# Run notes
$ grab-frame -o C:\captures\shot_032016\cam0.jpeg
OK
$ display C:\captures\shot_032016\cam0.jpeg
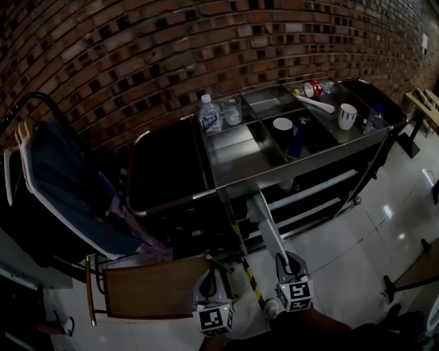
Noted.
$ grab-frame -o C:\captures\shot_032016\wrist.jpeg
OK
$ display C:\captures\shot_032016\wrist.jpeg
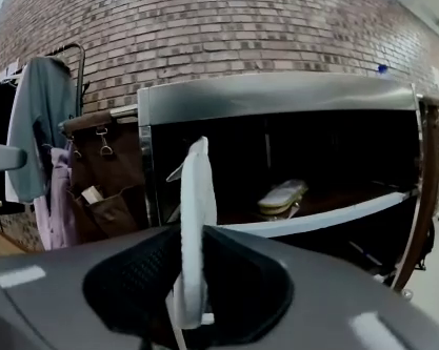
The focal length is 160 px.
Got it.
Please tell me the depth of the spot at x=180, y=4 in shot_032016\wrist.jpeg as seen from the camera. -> Approximately 0.57 metres.
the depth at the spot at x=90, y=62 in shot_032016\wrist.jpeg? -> Approximately 0.59 metres.
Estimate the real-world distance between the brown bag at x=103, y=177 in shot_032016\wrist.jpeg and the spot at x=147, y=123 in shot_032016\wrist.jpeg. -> Approximately 0.18 metres.
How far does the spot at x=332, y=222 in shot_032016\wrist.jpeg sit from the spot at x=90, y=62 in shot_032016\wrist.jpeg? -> Approximately 1.27 metres.
